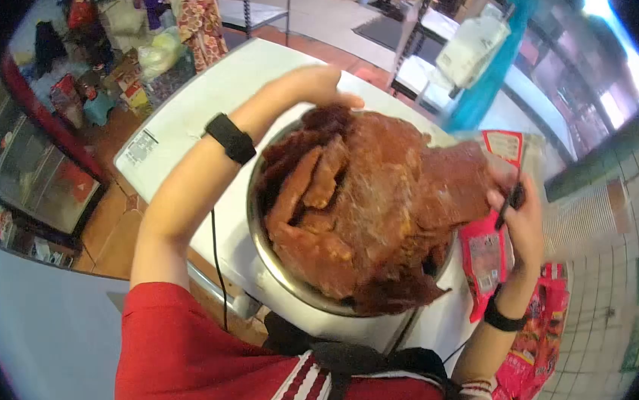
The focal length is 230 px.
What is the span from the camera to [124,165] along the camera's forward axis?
0.469 m

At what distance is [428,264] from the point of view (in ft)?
1.048

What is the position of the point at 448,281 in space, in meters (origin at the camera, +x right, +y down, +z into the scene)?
(0.306, 0.189, 0.466)

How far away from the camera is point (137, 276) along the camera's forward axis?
0.536 feet

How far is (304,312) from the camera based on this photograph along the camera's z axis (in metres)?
0.409

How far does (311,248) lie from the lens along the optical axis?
26.6cm

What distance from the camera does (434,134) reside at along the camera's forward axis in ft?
2.131

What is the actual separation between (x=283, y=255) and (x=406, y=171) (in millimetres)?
193

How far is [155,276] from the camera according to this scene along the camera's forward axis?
0.168m

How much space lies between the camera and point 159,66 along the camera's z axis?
1119mm

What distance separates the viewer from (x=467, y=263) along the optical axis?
460 mm

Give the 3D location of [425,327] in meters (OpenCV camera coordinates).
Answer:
(0.233, 0.277, 0.416)

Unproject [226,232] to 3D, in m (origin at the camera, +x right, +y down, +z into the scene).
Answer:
(-0.183, 0.063, 0.432)

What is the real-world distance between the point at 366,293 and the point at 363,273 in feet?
0.163
